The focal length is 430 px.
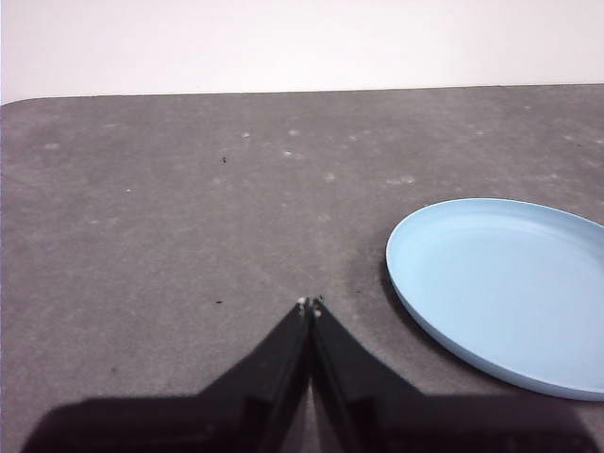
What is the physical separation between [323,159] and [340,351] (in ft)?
1.45

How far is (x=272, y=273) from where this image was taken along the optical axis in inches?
13.13

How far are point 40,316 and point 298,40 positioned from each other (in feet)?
1.96

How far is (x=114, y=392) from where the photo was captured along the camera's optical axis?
24.2 centimetres

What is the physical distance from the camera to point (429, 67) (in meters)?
0.78

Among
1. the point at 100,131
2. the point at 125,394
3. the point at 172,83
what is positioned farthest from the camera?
the point at 172,83

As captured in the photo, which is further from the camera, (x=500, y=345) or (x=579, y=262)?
(x=579, y=262)

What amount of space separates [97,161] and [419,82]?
22.49 inches

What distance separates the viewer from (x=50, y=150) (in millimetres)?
522

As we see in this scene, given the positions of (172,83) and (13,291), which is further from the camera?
(172,83)

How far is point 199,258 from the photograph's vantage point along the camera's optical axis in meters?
0.35

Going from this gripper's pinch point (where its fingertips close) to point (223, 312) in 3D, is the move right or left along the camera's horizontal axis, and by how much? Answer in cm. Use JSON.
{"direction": "left", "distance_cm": 5.9}

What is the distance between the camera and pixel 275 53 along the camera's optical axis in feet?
2.39

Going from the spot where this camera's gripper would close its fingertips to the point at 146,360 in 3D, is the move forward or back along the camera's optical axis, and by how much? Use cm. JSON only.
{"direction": "forward", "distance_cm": 12.7}

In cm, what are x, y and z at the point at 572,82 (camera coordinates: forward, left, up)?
(84.9, -51.9, 28.6)

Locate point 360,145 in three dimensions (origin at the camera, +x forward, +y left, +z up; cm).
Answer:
(56.2, -6.8, 10.7)

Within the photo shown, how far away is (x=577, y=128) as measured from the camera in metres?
0.63

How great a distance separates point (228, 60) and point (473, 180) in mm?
458

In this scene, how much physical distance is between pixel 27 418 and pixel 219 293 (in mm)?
131

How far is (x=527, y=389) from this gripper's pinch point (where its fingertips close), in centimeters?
17.0

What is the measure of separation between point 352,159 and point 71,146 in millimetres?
347

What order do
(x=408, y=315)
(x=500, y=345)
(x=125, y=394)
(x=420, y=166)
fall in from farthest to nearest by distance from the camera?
(x=420, y=166) > (x=408, y=315) > (x=500, y=345) > (x=125, y=394)

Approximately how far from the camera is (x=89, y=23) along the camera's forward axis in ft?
2.16

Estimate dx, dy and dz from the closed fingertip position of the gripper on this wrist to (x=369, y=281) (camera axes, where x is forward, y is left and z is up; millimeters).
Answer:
(197, -46, -15)

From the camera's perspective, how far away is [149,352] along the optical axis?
0.27 metres

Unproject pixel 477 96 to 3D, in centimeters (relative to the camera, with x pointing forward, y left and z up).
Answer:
(75.9, -29.6, 23.0)

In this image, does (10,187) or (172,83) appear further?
(172,83)
